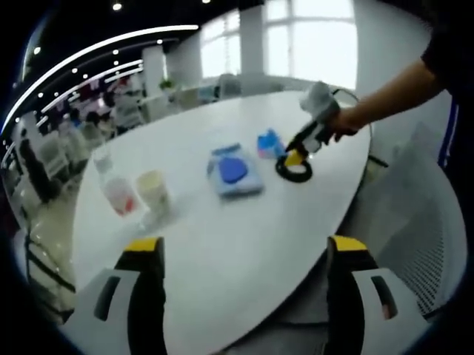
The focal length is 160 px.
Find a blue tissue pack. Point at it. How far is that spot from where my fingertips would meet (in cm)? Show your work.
Where the fingertips would meet: at (240, 234), depth: about 12.4 cm
Blue tissue pack: at (232, 174), depth: about 40.2 cm
Ahead = object depth - fingertip depth = 40.2 - 12.4 = 27.8 cm
Right of the fingertips: about -2.5 cm
Down from the fingertips: about -5.0 cm
Distance = sqrt(ahead^2 + right^2 + down^2) = sqrt(27.8^2 + (-2.5)^2 + (-5.0)^2) = 28.4 cm
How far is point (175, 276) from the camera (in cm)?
20.3
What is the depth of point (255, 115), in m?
0.861
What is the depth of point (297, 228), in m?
0.276
